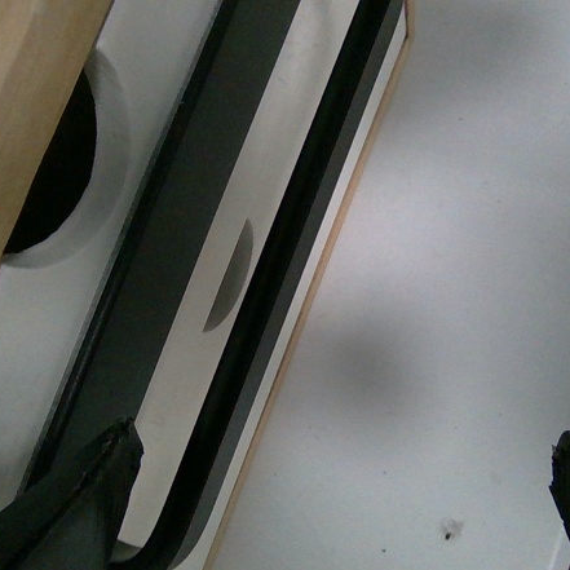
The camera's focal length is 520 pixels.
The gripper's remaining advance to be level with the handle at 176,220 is 3 cm.
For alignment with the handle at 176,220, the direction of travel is left.
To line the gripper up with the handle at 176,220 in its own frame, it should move 3 cm to the left and 3 cm up.
